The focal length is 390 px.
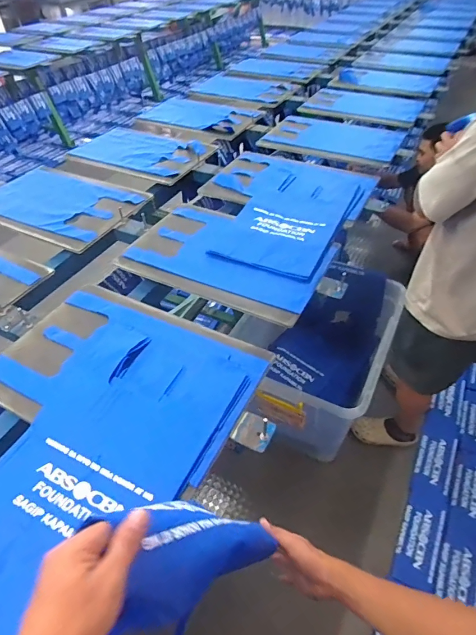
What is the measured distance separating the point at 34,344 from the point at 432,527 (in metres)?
1.43

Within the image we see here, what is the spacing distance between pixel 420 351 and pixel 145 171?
1273 millimetres

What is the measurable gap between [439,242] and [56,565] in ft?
3.58

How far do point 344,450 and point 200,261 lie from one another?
974 mm

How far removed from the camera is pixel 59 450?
75.9cm

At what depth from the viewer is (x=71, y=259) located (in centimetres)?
132.7

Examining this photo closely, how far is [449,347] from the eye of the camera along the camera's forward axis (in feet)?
4.06

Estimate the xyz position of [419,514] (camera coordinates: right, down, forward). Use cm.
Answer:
(65.9, 71.6, 140.1)

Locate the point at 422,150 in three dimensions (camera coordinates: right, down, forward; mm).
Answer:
(944, -856, 2020)

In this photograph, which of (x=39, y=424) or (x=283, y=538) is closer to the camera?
(x=283, y=538)

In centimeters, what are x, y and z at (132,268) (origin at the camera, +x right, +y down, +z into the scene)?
(-32.2, -14.9, 119.3)

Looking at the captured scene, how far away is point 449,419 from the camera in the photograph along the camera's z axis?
1664 millimetres

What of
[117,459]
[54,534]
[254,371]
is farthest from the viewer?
[254,371]

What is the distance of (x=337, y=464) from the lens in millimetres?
1580

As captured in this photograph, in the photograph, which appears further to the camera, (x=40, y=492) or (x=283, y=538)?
(x=40, y=492)

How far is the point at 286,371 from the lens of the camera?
1730mm

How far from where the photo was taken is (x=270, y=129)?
2056 mm

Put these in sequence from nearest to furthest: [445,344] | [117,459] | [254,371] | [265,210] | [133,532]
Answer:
[133,532], [117,459], [254,371], [445,344], [265,210]

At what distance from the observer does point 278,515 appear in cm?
152.5

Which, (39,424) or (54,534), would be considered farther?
(39,424)

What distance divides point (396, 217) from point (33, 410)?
5.673 ft

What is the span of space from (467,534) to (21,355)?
154.0 centimetres

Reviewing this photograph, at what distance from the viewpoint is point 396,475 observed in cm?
154.0
